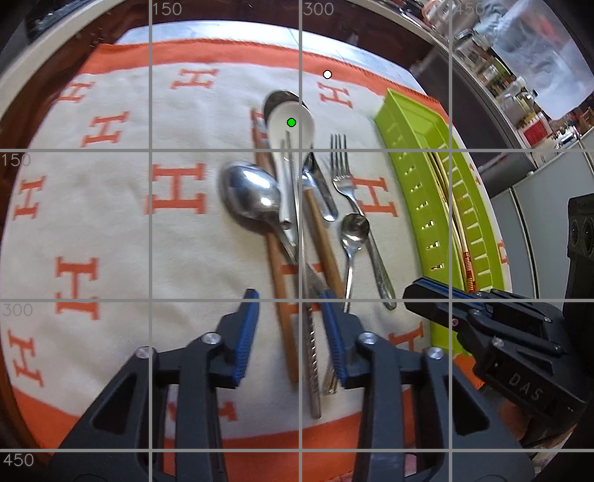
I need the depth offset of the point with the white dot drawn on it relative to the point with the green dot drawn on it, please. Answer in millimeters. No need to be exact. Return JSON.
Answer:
{"estimate_mm": 85}
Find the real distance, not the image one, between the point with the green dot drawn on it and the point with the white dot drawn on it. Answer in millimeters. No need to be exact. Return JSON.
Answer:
{"estimate_mm": 162}
